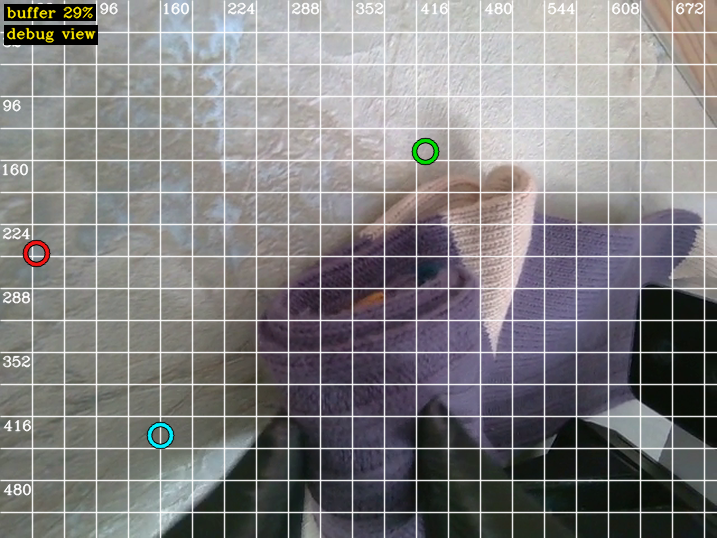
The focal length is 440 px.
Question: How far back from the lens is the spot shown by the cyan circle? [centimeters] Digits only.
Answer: 9

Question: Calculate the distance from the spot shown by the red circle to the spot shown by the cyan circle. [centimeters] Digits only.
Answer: 4

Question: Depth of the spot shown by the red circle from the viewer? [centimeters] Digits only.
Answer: 7

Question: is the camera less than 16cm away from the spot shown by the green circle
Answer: yes

